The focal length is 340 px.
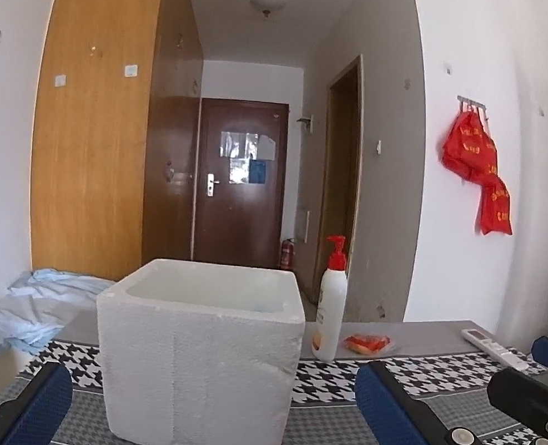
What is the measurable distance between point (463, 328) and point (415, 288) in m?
0.87

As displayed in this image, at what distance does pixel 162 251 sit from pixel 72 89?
1.11 m

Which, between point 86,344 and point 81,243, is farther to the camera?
point 81,243

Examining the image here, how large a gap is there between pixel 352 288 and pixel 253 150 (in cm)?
228.6

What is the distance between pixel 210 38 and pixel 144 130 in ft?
7.58

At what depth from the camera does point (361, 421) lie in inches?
14.24

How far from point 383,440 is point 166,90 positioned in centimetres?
194.3

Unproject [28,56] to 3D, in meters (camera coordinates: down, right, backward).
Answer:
(-0.824, -1.072, -1.143)

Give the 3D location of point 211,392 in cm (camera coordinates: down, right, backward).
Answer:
(14.5, -5.0, -26.4)

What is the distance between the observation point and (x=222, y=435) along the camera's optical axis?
26.9 centimetres

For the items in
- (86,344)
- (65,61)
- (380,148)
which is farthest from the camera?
(380,148)

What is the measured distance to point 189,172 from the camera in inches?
127.55

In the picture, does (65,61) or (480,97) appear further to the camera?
(480,97)

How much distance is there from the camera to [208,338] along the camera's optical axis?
259mm

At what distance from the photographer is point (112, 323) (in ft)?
0.85

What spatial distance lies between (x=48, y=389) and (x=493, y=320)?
2.15 meters

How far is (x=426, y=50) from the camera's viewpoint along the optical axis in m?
1.44

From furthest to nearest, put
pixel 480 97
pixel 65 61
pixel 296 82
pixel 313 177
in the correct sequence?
1. pixel 296 82
2. pixel 313 177
3. pixel 480 97
4. pixel 65 61

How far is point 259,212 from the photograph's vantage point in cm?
405.5

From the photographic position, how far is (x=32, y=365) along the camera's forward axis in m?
0.37

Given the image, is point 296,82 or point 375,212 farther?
point 296,82

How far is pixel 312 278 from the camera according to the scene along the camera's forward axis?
3.21 meters

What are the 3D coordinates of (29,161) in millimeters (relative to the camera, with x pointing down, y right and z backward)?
(-331, -1131, -1299)
